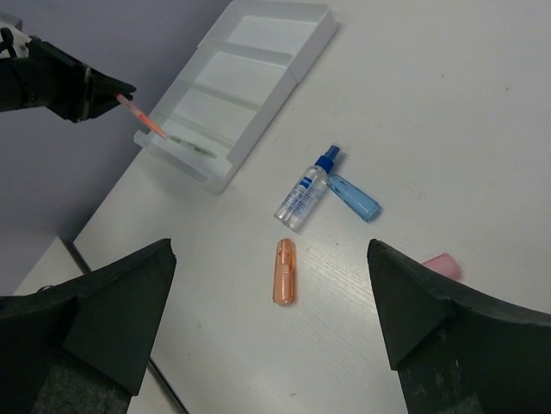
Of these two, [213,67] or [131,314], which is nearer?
[131,314]

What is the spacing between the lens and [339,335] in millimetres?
375

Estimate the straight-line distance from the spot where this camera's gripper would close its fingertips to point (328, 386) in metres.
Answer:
0.279

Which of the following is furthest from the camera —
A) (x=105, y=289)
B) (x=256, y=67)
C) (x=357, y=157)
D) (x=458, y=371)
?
(x=256, y=67)

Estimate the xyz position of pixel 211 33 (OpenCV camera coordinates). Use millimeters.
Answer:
(-150, -358, 702)

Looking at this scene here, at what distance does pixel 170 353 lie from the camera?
1.538 ft

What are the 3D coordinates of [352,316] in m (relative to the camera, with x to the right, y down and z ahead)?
(0.078, 0.126, 0.377)

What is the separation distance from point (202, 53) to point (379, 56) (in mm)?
379

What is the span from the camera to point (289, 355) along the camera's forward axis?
15.41 inches

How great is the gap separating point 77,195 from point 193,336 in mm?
439

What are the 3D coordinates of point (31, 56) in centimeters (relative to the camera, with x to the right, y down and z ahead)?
(-30.7, -18.0, 40.8)

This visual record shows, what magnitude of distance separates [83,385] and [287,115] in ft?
1.680

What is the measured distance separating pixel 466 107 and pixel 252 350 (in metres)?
0.402

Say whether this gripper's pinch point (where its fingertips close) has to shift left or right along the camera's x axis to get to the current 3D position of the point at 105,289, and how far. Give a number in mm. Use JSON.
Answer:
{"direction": "left", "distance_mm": 43}

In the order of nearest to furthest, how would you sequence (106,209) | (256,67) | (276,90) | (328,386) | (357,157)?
(328,386)
(357,157)
(276,90)
(256,67)
(106,209)

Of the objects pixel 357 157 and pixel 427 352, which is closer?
pixel 427 352

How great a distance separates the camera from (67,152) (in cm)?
65.9

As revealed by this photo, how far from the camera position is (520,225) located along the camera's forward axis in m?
0.339

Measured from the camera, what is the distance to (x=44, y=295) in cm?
8.6

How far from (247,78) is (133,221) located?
0.342 m

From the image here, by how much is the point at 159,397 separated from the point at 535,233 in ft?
1.573

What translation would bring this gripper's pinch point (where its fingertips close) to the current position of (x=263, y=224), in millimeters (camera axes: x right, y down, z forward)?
(-23, 10, 337)

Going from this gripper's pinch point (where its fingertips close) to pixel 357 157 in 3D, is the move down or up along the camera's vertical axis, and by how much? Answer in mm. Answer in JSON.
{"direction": "up", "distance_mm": 83}

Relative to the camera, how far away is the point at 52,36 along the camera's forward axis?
0.575 meters

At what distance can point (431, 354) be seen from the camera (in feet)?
0.279

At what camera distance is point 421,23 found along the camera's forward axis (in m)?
0.507

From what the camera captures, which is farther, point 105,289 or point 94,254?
point 94,254
